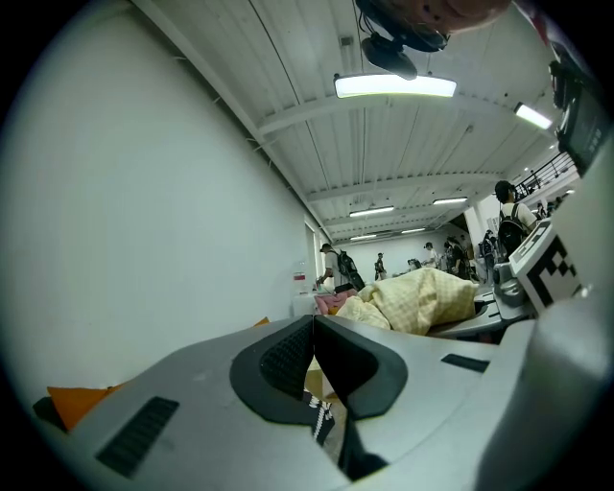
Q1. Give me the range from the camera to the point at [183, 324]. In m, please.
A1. roughly 0.579 m

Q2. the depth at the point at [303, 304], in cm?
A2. roughly 174.8 cm

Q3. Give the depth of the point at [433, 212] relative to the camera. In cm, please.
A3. roughly 399.3 cm

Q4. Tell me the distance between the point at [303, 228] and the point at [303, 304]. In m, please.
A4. roughly 1.760 m

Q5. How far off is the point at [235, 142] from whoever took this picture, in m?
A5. roughly 1.200 m

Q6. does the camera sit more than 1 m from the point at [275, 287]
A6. yep

